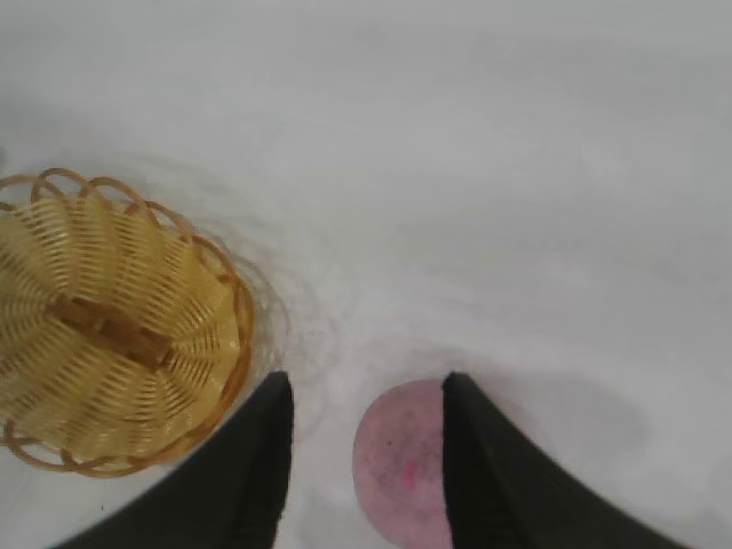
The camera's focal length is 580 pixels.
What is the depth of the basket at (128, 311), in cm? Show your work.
Actual size ≈ 15.4 cm
Edge pixels: (127, 185), (127, 474)
Size in pixels = 474 - 185 = 289 px
Depth = focal length × actual size / size in pixels = 580 × 15.4 / 289 = 30.9 cm
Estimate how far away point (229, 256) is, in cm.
30.0
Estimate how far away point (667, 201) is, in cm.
25.3
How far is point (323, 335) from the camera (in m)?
0.274
